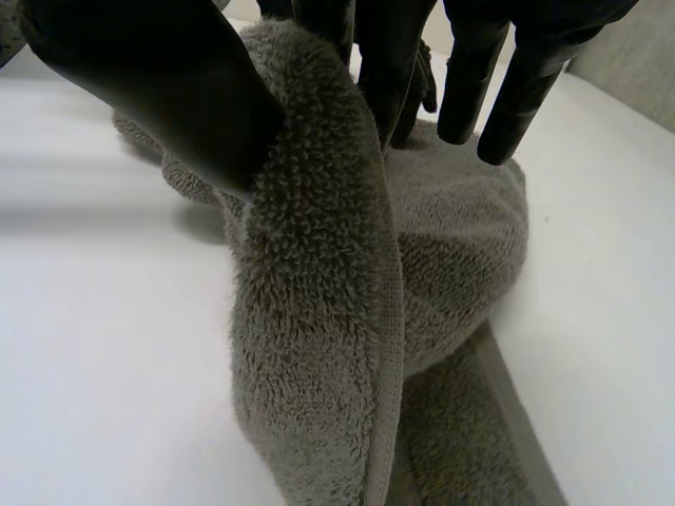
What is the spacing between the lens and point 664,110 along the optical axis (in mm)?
689

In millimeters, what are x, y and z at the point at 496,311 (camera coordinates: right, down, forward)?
(105, 40, 269)

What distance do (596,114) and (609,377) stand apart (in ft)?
1.893

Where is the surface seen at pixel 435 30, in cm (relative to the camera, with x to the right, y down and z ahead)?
(18.8, -40.8, 76.7)

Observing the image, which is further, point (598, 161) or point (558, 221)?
point (598, 161)

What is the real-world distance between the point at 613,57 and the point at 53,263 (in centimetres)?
95.7

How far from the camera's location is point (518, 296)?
284 mm

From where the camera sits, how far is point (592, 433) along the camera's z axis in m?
0.218

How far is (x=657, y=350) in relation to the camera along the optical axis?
26.5 centimetres

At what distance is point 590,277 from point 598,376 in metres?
0.096

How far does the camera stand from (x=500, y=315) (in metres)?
0.268

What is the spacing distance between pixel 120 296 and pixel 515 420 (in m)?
0.225

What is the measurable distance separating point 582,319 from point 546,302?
0.025 meters

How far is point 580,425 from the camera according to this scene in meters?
0.220

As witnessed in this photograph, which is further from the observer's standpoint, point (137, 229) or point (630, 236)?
point (630, 236)

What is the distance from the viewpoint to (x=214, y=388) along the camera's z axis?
0.666 ft

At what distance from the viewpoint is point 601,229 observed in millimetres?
374

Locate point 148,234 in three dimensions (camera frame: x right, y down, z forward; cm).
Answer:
(-12.2, -1.0, 27.3)

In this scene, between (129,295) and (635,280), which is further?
(635,280)

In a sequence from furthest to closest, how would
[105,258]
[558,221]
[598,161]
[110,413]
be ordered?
[598,161] > [558,221] > [105,258] > [110,413]

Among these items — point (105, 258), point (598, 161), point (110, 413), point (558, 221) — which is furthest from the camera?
point (598, 161)

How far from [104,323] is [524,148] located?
1.518 feet

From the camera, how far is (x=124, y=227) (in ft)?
0.905
